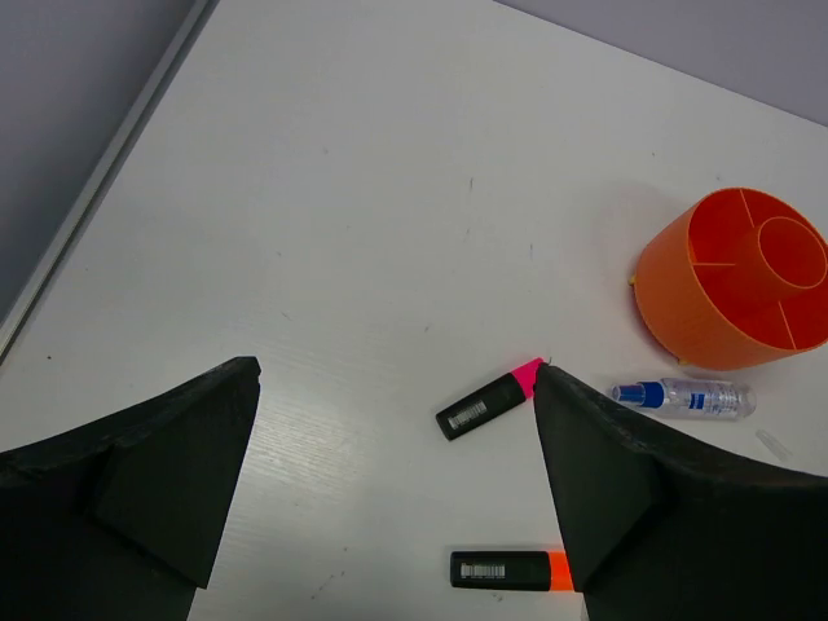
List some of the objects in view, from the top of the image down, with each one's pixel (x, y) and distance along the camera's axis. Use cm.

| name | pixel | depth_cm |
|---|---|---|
| orange pen holder | [739, 280] | 40.4 |
| clear glue bottle | [669, 397] | 42.9 |

